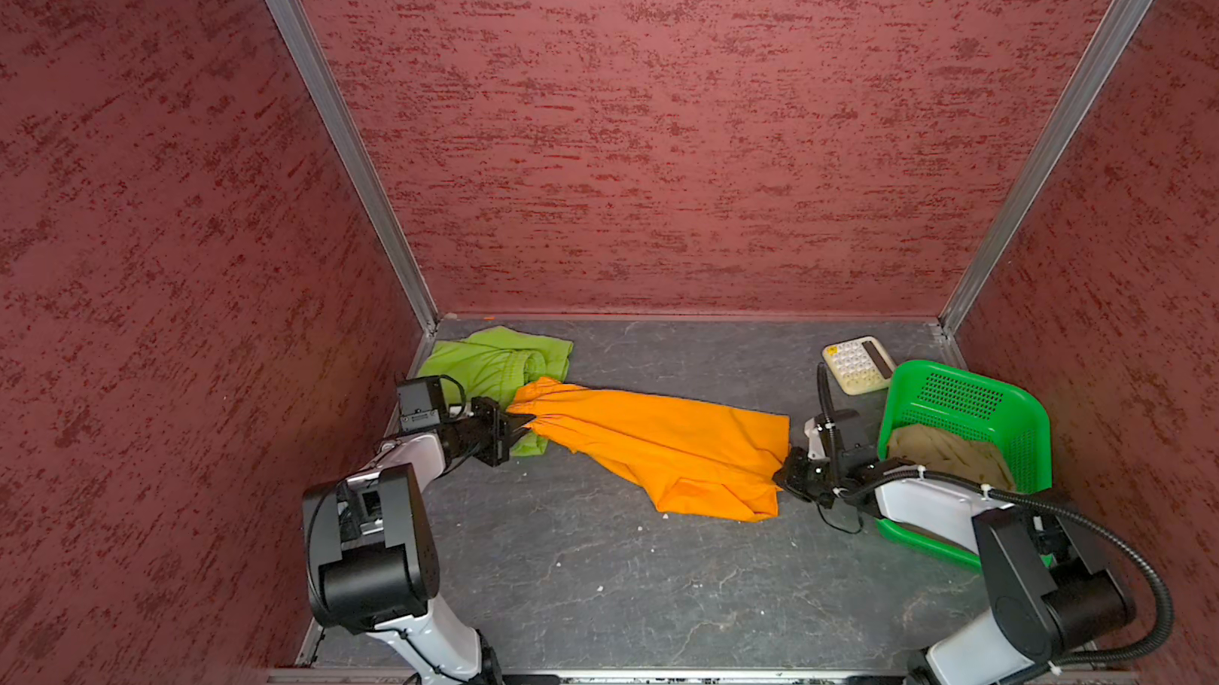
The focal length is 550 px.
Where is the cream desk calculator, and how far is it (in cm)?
(860, 366), 113.9 cm
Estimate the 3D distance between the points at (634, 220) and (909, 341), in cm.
66.4
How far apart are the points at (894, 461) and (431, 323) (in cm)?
103.7
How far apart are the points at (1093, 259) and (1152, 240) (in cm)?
11.1
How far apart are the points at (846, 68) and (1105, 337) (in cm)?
58.4
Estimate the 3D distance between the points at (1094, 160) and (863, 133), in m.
0.36
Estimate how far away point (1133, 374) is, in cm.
79.7
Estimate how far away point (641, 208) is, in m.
1.06
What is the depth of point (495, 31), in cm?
82.1
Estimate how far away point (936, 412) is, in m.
1.08
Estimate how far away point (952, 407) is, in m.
1.08
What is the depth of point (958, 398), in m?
1.06
